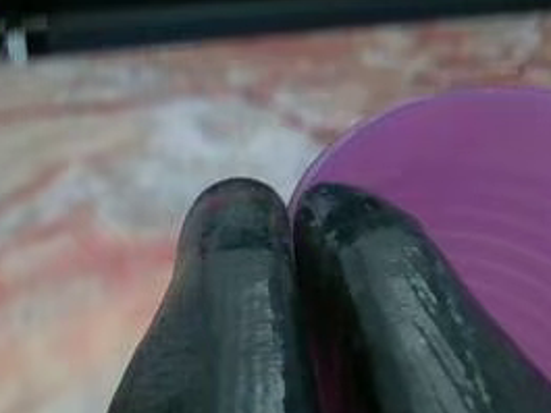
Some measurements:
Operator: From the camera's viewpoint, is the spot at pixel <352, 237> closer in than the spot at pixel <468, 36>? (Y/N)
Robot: Y
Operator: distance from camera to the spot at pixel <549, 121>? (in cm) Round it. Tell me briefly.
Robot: 13 centimeters or so.
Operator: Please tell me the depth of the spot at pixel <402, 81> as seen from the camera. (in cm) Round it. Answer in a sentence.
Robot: The depth is 69 centimeters.
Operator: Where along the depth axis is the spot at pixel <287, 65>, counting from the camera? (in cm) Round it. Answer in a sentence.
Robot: I'd estimate 74 centimeters.
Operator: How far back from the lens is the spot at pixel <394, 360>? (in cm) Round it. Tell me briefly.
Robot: Estimated at 7 centimeters.
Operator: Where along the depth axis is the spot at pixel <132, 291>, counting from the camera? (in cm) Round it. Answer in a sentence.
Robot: Its depth is about 42 centimeters.
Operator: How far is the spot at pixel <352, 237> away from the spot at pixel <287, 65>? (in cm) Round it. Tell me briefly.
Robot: 67 centimeters
